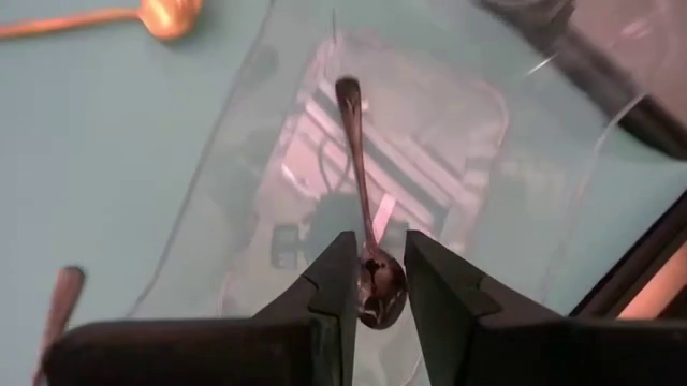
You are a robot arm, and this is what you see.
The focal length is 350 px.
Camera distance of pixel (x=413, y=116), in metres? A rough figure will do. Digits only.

0.24

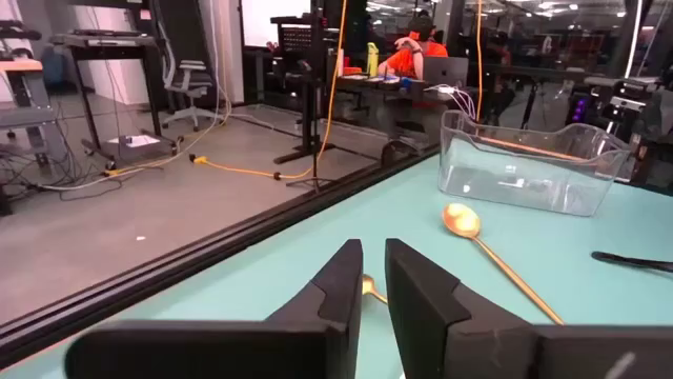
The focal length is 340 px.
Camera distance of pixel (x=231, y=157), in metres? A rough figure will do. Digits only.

3.32

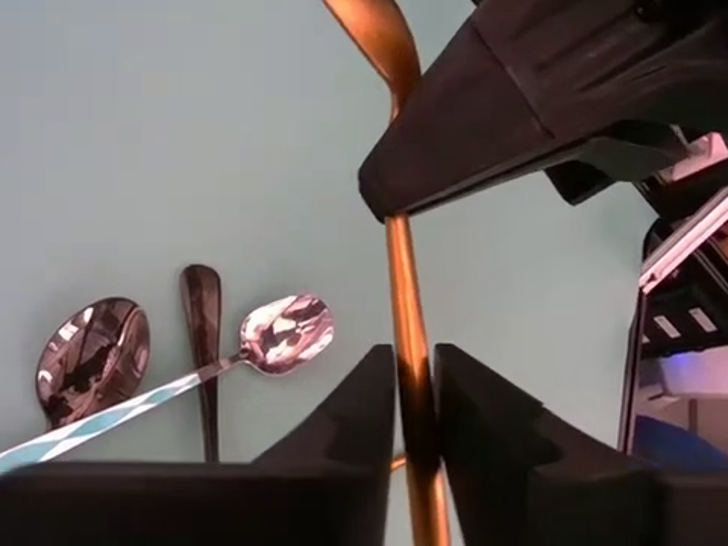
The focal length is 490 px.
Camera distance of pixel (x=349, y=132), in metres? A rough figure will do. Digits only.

0.36

